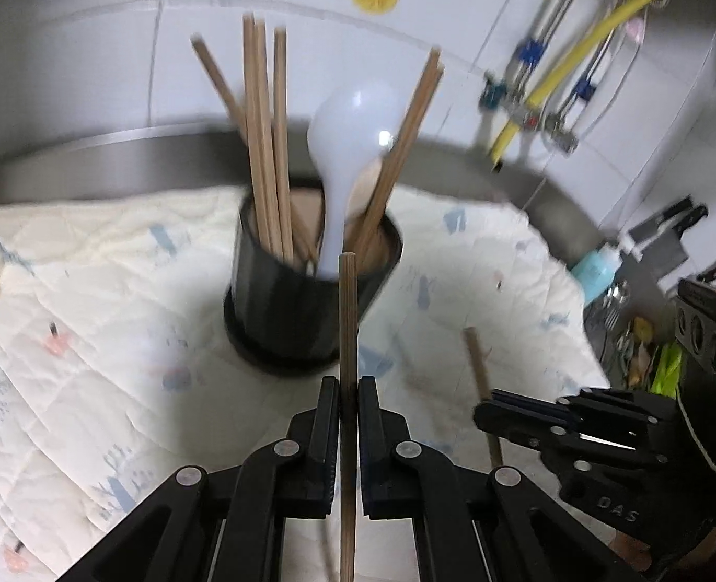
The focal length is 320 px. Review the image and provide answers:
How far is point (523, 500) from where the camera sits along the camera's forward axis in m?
0.057

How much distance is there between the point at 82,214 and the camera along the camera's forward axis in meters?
0.197

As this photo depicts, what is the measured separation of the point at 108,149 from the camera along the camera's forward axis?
181 mm

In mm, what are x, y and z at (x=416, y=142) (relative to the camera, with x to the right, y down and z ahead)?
(68, -172, 341)

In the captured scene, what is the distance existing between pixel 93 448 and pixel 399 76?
0.423 metres

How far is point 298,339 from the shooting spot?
0.205 m

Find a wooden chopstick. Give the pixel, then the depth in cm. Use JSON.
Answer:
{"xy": [347, 357], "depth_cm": 12.4}

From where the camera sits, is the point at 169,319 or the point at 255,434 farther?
the point at 169,319

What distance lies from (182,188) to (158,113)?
2.97 inches

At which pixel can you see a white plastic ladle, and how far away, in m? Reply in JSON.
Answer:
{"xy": [351, 137], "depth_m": 0.207}

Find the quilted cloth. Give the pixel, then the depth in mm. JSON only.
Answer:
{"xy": [90, 346], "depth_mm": 182}

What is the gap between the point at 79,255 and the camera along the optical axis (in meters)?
0.214

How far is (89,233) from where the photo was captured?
0.212 m

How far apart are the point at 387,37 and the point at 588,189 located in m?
0.476

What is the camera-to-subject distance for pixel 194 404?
195 mm

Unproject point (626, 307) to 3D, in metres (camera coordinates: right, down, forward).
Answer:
(0.647, 0.033, 0.577)

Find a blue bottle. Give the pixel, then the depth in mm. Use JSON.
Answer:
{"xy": [594, 270], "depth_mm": 441}

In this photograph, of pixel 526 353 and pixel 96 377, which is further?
pixel 526 353

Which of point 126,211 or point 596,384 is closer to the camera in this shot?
point 126,211

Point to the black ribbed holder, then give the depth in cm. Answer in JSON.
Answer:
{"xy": [293, 304], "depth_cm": 17.8}

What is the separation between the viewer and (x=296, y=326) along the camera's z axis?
0.194m

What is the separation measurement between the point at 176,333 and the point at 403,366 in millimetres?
193
